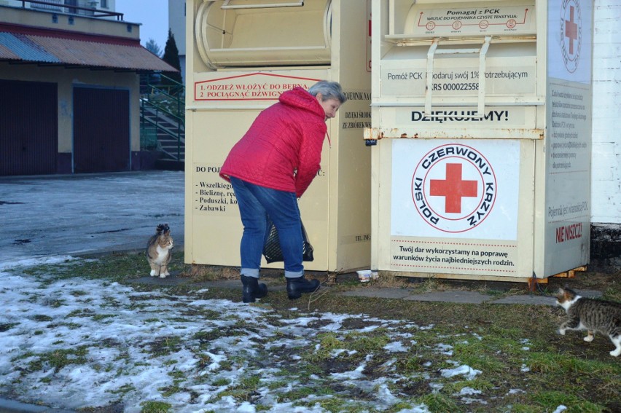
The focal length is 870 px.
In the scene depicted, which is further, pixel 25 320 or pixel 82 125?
pixel 82 125

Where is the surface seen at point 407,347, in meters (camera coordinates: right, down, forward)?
(0.56, 0.81, 5.00)

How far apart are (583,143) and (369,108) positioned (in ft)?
5.97

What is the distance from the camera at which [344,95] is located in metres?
6.48

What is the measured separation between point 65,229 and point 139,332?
664cm

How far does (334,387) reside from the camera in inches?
173

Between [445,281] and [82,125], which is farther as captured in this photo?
[82,125]

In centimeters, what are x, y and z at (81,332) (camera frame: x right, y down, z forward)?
(-146, 80, 556)

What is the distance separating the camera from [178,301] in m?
6.64

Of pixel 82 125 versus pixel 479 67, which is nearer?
pixel 479 67

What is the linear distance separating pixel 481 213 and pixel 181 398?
3.18 meters

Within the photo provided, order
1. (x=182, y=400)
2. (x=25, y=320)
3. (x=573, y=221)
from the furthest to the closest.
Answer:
(x=573, y=221)
(x=25, y=320)
(x=182, y=400)

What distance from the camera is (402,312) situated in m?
6.02

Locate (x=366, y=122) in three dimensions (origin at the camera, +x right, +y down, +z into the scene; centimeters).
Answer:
(48, -73, 757)

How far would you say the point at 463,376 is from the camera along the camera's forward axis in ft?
14.5

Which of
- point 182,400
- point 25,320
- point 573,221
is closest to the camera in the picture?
point 182,400

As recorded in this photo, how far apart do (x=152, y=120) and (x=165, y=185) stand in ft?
37.0

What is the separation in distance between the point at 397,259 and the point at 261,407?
3005 millimetres

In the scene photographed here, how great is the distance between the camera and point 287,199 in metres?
6.39

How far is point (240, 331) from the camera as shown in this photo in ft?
18.1

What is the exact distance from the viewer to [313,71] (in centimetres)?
725

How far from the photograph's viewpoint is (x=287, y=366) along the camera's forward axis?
4.80 meters

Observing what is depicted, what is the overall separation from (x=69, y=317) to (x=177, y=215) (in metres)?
7.72
